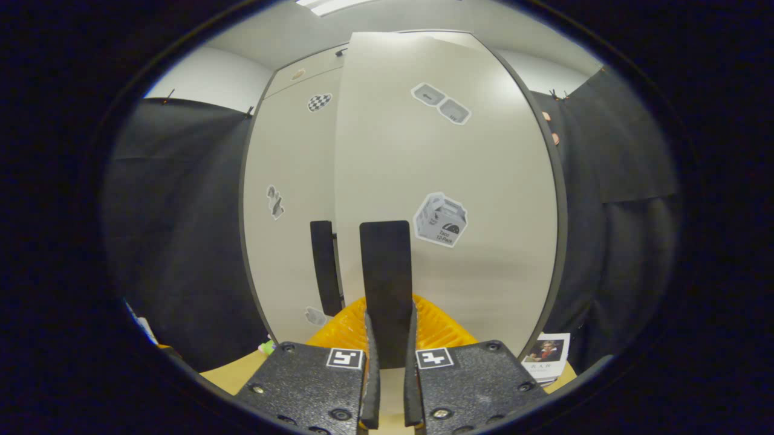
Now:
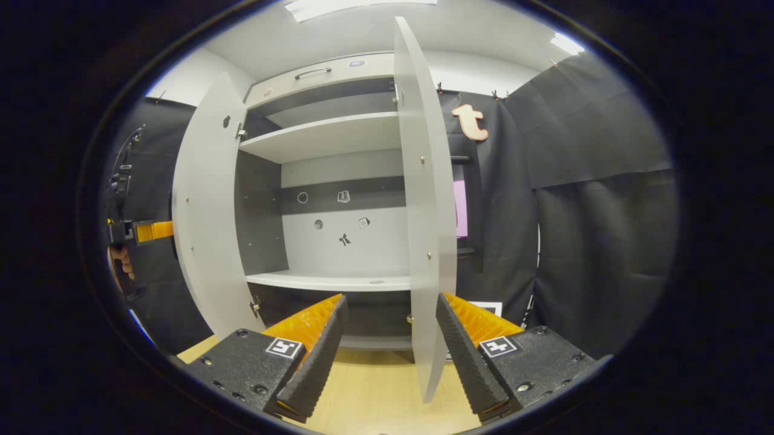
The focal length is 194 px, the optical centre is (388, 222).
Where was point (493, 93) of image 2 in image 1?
[552, 92]
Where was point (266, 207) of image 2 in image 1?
hidden
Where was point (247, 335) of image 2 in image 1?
on the gripper
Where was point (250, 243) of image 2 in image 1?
hidden
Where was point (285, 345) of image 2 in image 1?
on the gripper
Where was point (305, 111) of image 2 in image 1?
hidden
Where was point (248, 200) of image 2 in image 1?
hidden
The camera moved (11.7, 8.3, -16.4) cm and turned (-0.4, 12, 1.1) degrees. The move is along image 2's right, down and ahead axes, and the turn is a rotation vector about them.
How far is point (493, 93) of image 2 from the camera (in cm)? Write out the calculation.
Same point in image 1: (552, 92)
Lens distortion: too large to triangulate
Estimated depth: about 90.2 cm
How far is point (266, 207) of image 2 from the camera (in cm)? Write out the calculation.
Same point in image 1: hidden, so can't triangulate
Estimated depth: about 60.0 cm
